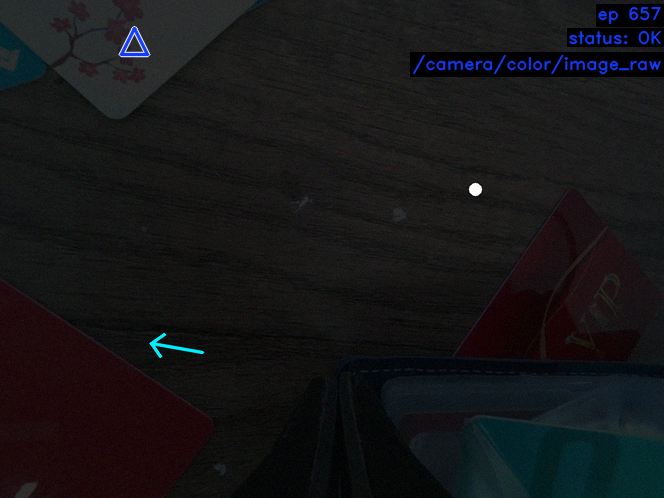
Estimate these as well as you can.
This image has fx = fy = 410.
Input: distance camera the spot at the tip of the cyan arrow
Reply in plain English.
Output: The range from the camera to the spot at the tip of the cyan arrow is 0.086 metres.
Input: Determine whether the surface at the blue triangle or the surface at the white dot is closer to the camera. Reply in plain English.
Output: When the surface at the blue triangle and the surface at the white dot are compared by distance to the camera, the closer is the surface at the blue triangle.
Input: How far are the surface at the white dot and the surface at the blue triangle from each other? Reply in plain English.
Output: Straight-line distance, the surface at the white dot to the surface at the blue triangle: 0.090 metres.
